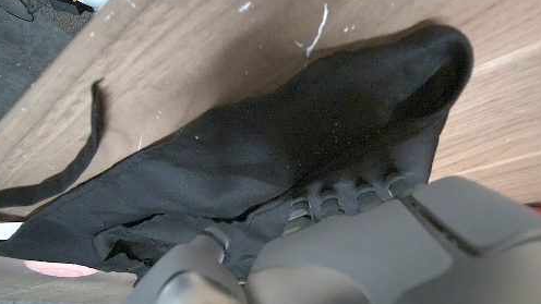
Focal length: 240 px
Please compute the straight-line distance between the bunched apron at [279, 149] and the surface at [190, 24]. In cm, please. 7 centimeters.
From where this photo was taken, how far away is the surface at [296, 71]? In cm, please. 11 centimeters.
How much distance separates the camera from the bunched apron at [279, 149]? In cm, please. 14 centimeters.
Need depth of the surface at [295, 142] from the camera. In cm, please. 13 centimeters.
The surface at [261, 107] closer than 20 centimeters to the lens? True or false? True.
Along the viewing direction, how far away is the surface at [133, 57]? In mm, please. 120 millimeters.
